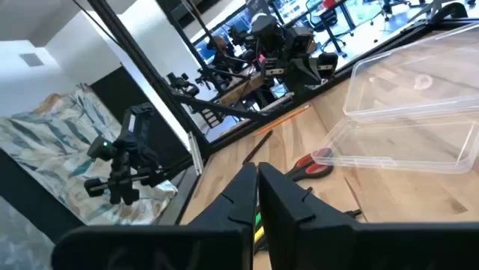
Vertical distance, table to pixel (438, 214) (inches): 0.0
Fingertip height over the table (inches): 7.5
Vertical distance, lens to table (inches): 9.6
